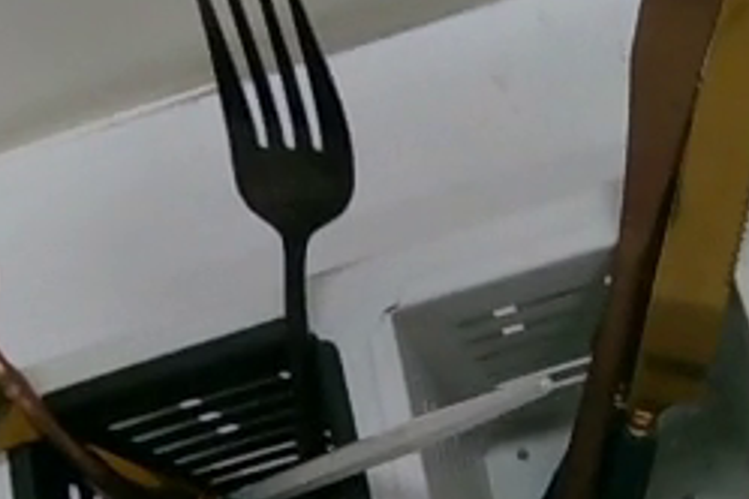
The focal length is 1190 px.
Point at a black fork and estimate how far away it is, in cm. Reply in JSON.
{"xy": [290, 157], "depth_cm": 24.9}
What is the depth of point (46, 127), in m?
0.478
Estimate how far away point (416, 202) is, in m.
0.423
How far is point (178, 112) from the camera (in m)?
0.462
